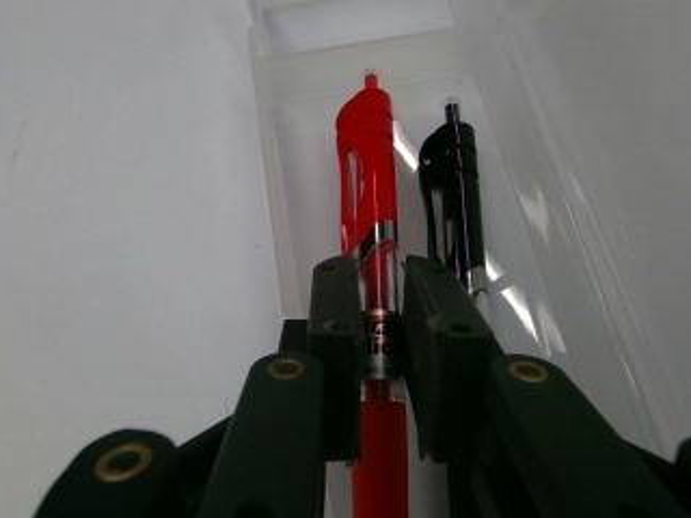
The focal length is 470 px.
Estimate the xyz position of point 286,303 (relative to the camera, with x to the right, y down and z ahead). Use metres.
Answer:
(-0.016, 0.012, 0.128)

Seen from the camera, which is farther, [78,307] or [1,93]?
[1,93]

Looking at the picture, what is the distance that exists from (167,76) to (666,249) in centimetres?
16.1

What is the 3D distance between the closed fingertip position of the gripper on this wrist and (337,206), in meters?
0.03

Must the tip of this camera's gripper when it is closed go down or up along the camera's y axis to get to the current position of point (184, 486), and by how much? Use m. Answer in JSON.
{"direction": "down", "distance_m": 0.022}

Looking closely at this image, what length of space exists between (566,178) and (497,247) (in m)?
0.03

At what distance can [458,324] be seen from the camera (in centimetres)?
7.2

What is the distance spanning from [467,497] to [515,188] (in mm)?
91

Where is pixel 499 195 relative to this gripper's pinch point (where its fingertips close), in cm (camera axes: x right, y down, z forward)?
(3.9, -2.5, 2.5)

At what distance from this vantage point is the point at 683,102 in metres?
0.15

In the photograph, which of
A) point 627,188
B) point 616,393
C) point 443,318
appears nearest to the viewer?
point 443,318

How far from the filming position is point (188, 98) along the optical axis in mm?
152

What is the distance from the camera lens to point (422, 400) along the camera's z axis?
77 mm

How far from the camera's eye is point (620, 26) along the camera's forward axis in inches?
6.24

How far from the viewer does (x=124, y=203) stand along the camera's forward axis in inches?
5.48

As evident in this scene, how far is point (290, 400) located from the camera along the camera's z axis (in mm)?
61

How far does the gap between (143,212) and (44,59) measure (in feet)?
0.24

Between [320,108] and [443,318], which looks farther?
[320,108]

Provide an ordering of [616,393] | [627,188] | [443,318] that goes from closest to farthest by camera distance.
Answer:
[443,318] → [616,393] → [627,188]

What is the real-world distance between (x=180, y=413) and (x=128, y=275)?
42 millimetres

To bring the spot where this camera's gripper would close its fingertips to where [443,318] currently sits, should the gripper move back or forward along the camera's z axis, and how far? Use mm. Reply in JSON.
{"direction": "back", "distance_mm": 39}

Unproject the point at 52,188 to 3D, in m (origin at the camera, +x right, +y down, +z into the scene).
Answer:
(-0.090, -0.022, 0.141)

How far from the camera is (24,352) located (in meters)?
0.12

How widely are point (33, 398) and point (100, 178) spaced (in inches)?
2.59

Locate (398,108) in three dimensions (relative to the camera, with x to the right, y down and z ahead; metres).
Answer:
(0.017, -0.047, 0.148)

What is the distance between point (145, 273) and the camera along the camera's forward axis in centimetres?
13.2

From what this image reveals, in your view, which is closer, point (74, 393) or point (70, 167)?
point (74, 393)
